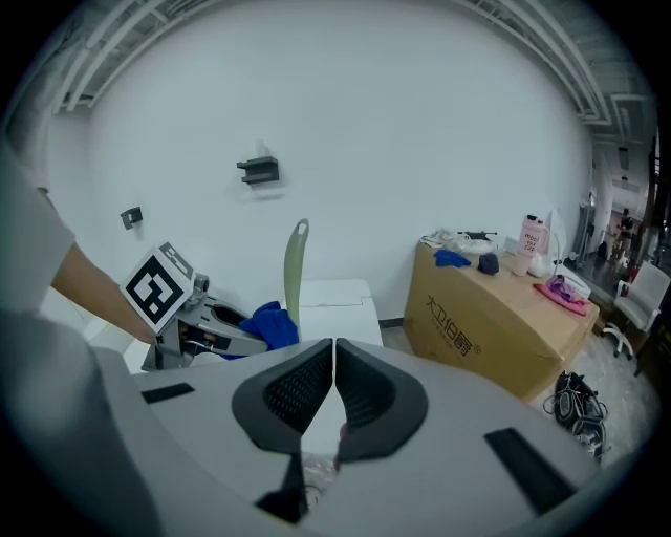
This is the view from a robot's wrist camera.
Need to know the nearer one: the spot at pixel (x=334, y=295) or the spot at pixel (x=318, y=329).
the spot at pixel (x=318, y=329)
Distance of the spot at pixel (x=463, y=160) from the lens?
0.616 metres
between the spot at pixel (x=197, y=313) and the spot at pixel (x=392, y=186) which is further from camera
the spot at pixel (x=392, y=186)
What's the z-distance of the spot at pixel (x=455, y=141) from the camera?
0.574 metres
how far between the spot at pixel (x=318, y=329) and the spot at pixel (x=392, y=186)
0.711 metres
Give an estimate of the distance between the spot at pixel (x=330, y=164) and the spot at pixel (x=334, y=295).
0.593 metres
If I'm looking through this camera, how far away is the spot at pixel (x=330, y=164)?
0.639 metres
